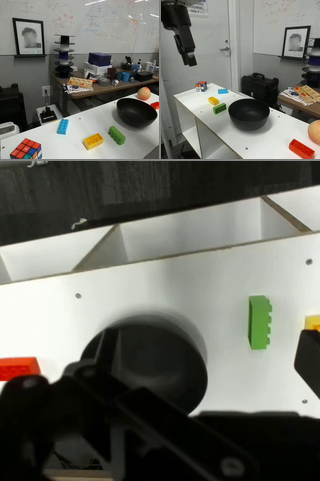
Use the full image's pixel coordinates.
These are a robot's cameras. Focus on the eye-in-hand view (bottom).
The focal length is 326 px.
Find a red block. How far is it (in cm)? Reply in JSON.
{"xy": [17, 367], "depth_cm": 50.8}
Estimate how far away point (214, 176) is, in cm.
111.4
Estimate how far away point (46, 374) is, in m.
0.535
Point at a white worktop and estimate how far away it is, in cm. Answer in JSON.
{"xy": [48, 326], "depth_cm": 48.9}
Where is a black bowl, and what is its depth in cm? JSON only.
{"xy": [168, 361], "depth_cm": 46.6}
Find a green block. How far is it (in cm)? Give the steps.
Location: (257, 323)
Edges: (259, 349), (260, 295)
Size in the image = √((260 - 259)² + (349 - 295)²) = 54 px
Real size ≈ 7.1 cm
Depth = focal length × real size / size in the image = 326 × 7.1 / 54 = 42.9 cm
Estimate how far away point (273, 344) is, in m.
0.455
